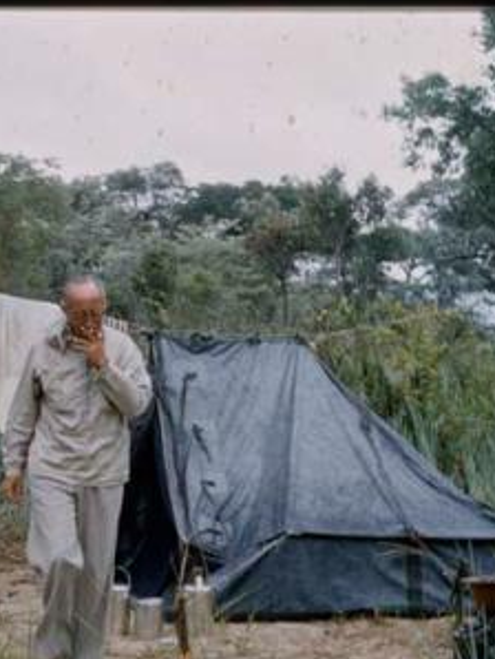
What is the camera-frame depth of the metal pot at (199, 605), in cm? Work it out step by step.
Edge pixels: (197, 575), (202, 635)
Actual span across the line of sight ~ 22.7 cm
Span in pixels = sqrt((202 - 197)**2 + (635 - 575)**2) = 60 px
Focal length ~ 1300 px
Distance from the camera = focal length * actual span / span in pixels = 1300 * 22.7 / 60 = 491.8 cm
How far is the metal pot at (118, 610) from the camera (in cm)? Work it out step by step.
Edge pixels: (119, 583), (116, 636)
Actual span across the line of sight ~ 20.6 cm
Span in pixels = sqrt((119 - 116)**2 + (636 - 583)**2) = 53 px
Distance from the camera = focal length * actual span / span in pixels = 1300 * 20.6 / 53 = 505.3 cm
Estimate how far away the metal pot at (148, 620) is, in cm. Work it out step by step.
Edge pixels: (146, 597), (146, 639)
Actual span across the line of sight ~ 16.0 cm
Span in pixels = 639 - 597 = 42 px
Distance from the camera = focal length * actual span / span in pixels = 1300 * 16.0 / 42 = 495.2 cm
